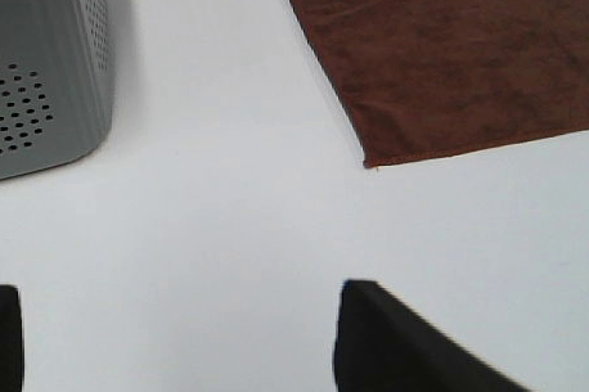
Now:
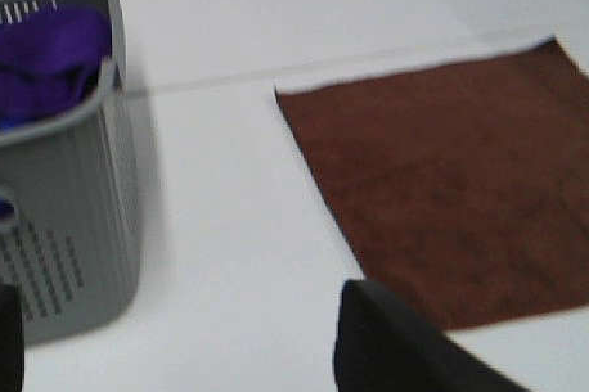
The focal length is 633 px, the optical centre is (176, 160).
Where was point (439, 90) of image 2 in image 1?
out of view
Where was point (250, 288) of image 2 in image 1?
[227, 127]
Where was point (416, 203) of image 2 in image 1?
[401, 38]
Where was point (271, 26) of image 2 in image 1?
out of view
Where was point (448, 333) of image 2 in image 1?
[426, 162]
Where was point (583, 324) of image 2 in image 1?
[563, 150]
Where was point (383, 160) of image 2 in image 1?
out of view
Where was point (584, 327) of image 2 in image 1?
[564, 153]
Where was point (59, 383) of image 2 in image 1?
[34, 221]
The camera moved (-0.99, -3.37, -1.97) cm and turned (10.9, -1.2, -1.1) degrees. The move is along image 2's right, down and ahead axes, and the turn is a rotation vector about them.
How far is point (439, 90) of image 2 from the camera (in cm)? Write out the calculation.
In image 1: out of view, so can't triangulate
Depth by eye ≈ 68.3 cm
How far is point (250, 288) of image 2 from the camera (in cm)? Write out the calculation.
In image 1: (227, 127)
Lens distortion: small
Corrected for the turn = (227, 127) rotated by (-10.9, 1.2, 1.1) degrees = (240, 249)
Disparity in y = 249 − 288 = -39 px
Pixels from centre = 249 − 160 = 89 px
Depth = (focal length × move down − pixels from centre × move ahead) / disparity = (633 × (-3.37) − 89 × (-1.97)) / (-39) = (-2133.21 − (-175.33)) / (-39) = -1957.88 / (-39) = 50.2 cm
